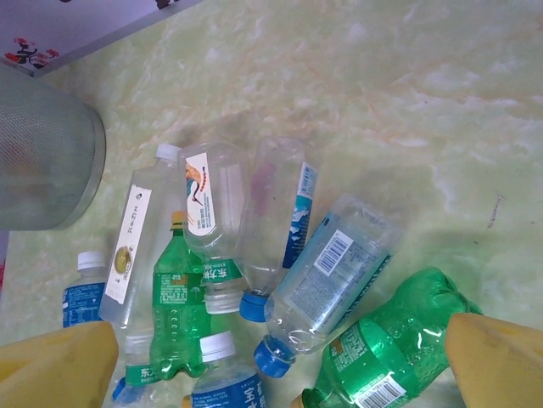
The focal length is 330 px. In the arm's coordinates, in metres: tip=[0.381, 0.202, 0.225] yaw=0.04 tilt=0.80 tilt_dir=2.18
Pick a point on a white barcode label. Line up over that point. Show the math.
White barcode label: at (340, 242)
Going straight down, the gripper lands at: (394, 297)
Error right in the image: about -0.030 m
Error up in the image: about 0.039 m
Image right, in the arm's axes = (cos(yaw), sin(yaw)) = (cos(0.04), sin(0.04)) = (0.999, 0.040)
Image up, in the arm's axes = (-sin(yaw), cos(yaw)) = (-0.040, 0.999)
Move = error right * image right + error up * image up = -0.030 * (0.999, 0.040) + 0.039 * (-0.040, 0.999) = (-0.032, 0.038) m
Target = tip + move = (0.381, 0.202) + (-0.032, 0.038) = (0.349, 0.240) m
Distance to move = sqrt((-0.032)^2 + 0.038^2) = 0.050 m
Lined up already (within 0.02 m)? 0.050 >= 0.02, so no
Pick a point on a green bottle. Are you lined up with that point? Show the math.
Green bottle: at (181, 319)
Going straight down, the gripper lands at: (394, 297)
Error right in the image: about -0.191 m
Error up in the image: about -0.019 m
Image right, in the arm's axes = (cos(yaw), sin(yaw)) = (cos(0.04), sin(0.04)) = (0.999, 0.040)
Image up, in the arm's axes = (-sin(yaw), cos(yaw)) = (-0.040, 0.999)
Move = error right * image right + error up * image up = -0.191 * (0.999, 0.040) + (-0.019) * (-0.040, 0.999) = (-0.190, -0.027) m
Target = tip + move = (0.381, 0.202) + (-0.190, -0.027) = (0.191, 0.175) m
Distance to move = sqrt((-0.190)^2 + (-0.027)^2) = 0.192 m
Lined up (within 0.02 m)? 0.192 >= 0.02, so no
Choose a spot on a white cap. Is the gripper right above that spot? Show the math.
White cap: at (217, 346)
Going straight down, the gripper lands at: (394, 297)
Error right in the image: about -0.156 m
Error up in the image: about -0.043 m
Image right, in the arm's axes = (cos(yaw), sin(yaw)) = (cos(0.04), sin(0.04)) = (0.999, 0.040)
Image up, in the arm's axes = (-sin(yaw), cos(yaw)) = (-0.040, 0.999)
Move = error right * image right + error up * image up = -0.156 * (0.999, 0.040) + (-0.043) * (-0.040, 0.999) = (-0.154, -0.049) m
Target = tip + move = (0.381, 0.202) + (-0.154, -0.049) = (0.227, 0.153) m
Distance to move = sqrt((-0.154)^2 + (-0.049)^2) = 0.162 m
Lined up (within 0.02 m)? 0.162 >= 0.02, so no
